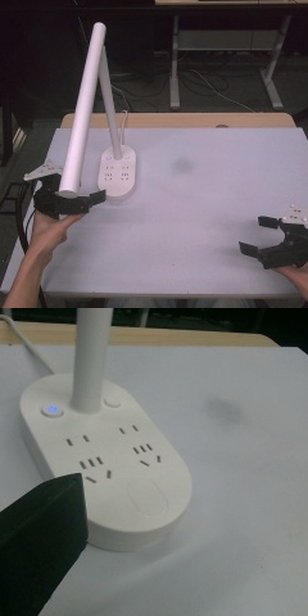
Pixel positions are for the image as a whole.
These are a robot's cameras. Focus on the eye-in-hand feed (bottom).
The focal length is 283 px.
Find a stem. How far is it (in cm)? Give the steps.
Pixel: (93, 352)
Endpoints: (74, 359), (104, 361)
Size in pixels = sqrt((104 - 74)^2 + (361 - 359)^2) = 30 px
Real size: about 2.1 cm
Depth = focal length * real size / size in pixels = 283 * 2.1 / 30 = 19.8 cm
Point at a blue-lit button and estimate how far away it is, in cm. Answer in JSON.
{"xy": [54, 410], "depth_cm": 22.4}
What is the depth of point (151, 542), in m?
0.22
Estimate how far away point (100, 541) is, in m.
0.19
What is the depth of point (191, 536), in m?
0.23
